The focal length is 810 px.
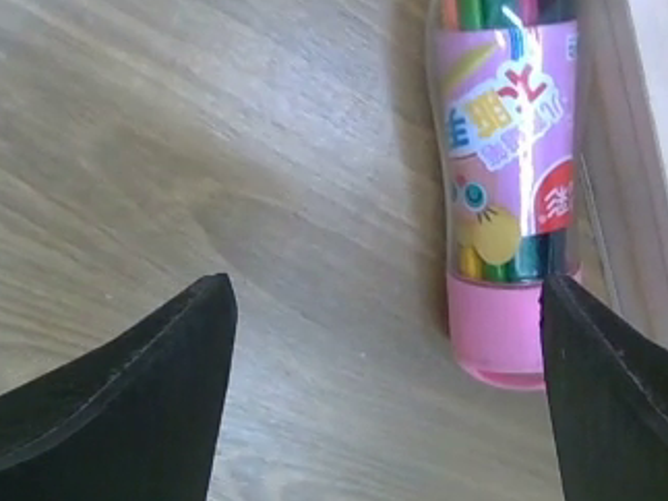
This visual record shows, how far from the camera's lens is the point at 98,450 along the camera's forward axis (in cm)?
9.1

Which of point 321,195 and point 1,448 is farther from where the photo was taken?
point 321,195

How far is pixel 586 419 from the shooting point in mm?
106

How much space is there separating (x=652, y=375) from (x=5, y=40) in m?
0.201

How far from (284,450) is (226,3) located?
14.5 cm

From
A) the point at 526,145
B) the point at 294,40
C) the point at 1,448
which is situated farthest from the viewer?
the point at 294,40

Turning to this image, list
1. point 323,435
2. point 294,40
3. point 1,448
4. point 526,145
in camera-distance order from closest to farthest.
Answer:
point 1,448, point 526,145, point 294,40, point 323,435

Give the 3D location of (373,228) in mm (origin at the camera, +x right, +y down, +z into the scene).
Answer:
(13, -7, 268)

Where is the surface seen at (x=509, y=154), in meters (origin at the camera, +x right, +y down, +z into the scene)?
(0.051, -0.028, 0.229)

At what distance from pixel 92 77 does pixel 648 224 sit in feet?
0.574

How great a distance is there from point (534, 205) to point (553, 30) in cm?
5.1

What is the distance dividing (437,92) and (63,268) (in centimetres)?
12.2

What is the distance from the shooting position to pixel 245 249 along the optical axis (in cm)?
25.9

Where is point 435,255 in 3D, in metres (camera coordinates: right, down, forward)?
(0.035, 0.002, 0.275)

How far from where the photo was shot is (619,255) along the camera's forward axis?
277mm

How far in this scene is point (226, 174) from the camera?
0.830ft

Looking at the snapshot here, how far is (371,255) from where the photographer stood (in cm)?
27.0

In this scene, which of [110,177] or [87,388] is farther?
[110,177]

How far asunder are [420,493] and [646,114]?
0.154 meters

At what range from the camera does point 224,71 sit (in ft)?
0.806

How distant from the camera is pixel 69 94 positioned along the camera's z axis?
0.237 m

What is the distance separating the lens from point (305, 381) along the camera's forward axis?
274 mm

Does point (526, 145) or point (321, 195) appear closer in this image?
point (526, 145)
